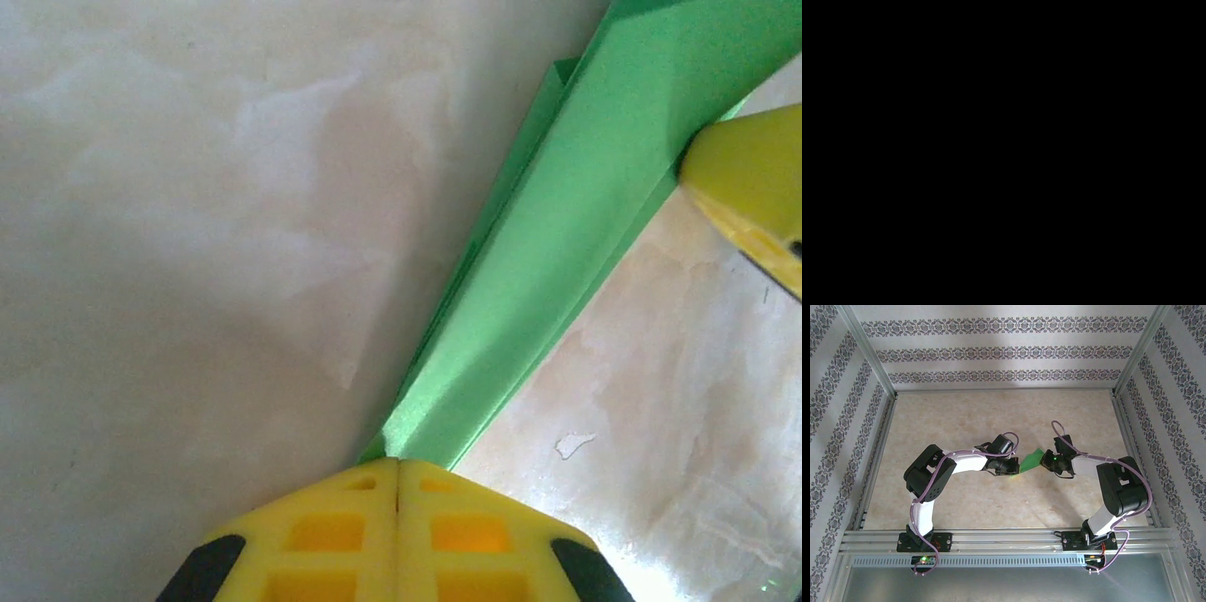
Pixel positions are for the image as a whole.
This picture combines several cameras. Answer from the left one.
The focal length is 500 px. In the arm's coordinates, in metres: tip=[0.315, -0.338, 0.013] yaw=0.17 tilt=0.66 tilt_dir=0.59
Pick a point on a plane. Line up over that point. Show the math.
Plane: pixel (565, 239)
Where the gripper would land: (391, 480)
Offset right in the image ≈ 0.039 m
Offset up in the image ≈ 0.046 m
Image right, in the arm's axes = (cos(yaw), sin(yaw)) = (cos(0.17), sin(0.17)) = (0.986, 0.169)
Image up, in the arm's axes = (-sin(yaw), cos(yaw)) = (-0.169, 0.986)
Move = offset right × image right + offset up × image up = 0.039 × (0.986, 0.169) + 0.046 × (-0.169, 0.986) = (0.031, 0.052) m
New position = tip + move = (0.315, -0.338) + (0.031, 0.052) = (0.346, -0.286) m
Length of the move = √(0.031² + 0.052²) = 0.061 m
Lined up already (within 0.02 m)? 0.061 ≥ 0.02, so no
